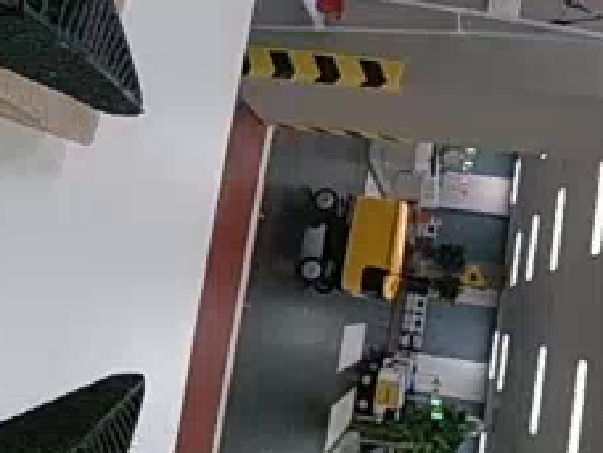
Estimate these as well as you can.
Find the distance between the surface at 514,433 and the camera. 975 centimetres.
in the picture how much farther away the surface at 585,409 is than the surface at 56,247 527 centimetres.
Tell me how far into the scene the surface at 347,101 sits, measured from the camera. 258 centimetres.
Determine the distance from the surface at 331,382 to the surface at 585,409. 270 centimetres.
